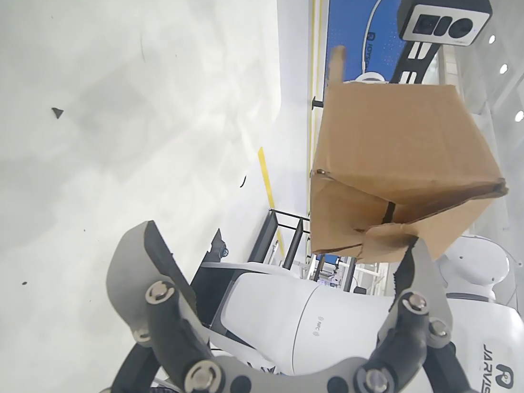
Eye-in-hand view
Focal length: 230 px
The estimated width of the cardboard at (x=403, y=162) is 3.3 inches.
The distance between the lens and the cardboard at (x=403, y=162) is 4.0 inches.
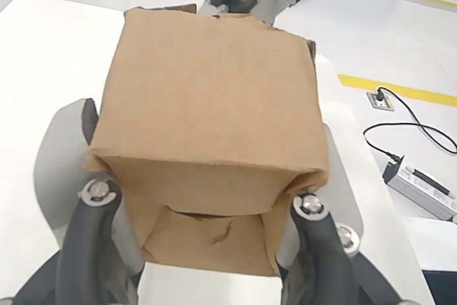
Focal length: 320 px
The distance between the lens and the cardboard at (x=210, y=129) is 3.8 inches.
